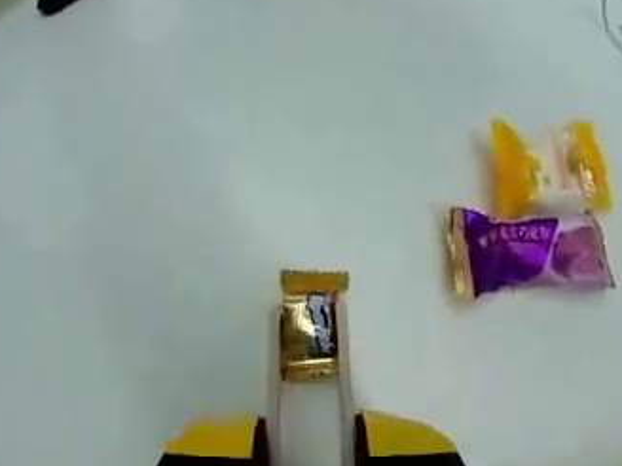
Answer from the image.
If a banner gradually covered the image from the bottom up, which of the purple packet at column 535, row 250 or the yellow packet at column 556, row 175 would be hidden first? The purple packet
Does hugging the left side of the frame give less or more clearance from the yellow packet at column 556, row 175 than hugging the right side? More
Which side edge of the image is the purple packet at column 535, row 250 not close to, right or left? Left
